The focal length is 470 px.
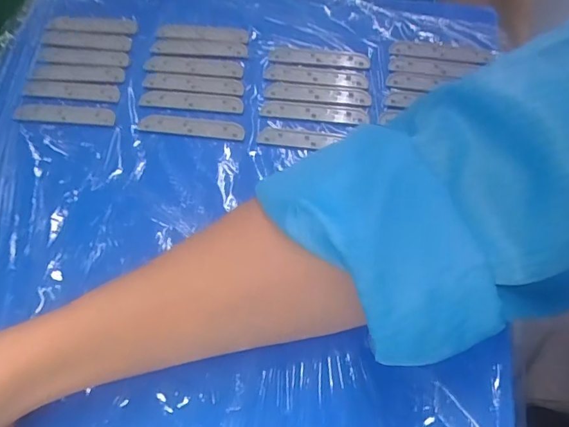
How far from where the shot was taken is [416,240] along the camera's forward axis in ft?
0.640

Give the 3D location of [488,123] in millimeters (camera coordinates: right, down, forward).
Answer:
(94, -42, 211)

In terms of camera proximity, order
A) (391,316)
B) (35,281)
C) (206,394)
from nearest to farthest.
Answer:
(391,316) < (206,394) < (35,281)

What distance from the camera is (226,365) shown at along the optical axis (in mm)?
250

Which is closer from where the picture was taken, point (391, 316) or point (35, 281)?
point (391, 316)

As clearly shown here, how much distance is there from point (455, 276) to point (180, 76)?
268 millimetres

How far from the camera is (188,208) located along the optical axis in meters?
0.310

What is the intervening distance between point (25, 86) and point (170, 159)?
14.6cm

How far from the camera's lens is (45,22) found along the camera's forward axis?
0.419 meters

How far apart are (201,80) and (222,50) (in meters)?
0.034

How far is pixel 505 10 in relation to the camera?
0.850m

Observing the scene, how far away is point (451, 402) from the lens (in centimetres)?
23.1

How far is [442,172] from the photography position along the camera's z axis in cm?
21.4

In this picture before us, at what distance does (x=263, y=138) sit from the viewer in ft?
1.093

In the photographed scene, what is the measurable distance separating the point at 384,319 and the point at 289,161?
158 millimetres

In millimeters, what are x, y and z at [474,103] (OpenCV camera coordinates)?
(89, -52, 215)

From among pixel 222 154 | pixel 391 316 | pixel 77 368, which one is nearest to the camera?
pixel 391 316

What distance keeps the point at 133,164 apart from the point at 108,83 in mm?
87

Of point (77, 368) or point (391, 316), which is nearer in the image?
point (391, 316)

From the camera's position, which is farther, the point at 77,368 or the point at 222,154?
the point at 222,154

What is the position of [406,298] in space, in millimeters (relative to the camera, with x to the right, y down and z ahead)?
(51, 35, 194)

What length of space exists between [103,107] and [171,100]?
5.1 cm

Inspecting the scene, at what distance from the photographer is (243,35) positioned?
381 mm
